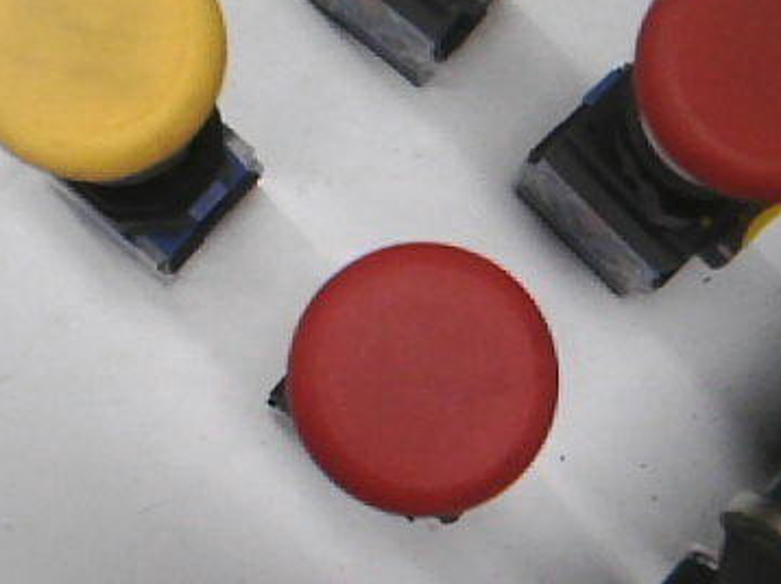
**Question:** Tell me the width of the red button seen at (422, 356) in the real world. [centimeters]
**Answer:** 3.8 cm

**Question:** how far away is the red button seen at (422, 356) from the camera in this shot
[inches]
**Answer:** 5.8 in

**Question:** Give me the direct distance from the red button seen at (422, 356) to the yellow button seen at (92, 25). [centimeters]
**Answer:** 6.5 cm

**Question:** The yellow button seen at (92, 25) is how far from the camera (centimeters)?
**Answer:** 15.1 cm

